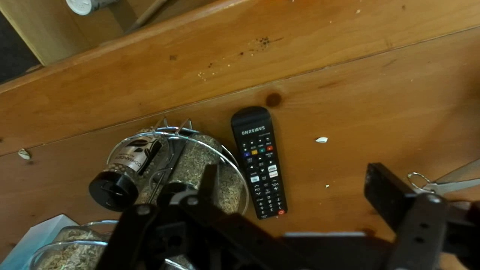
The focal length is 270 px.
**Question:** the black remote broader than 1 in
**Answer:** yes

**Question:** Compute the depth of the black remote in camera coordinates. A rough figure will do.
**Answer:** 13 in

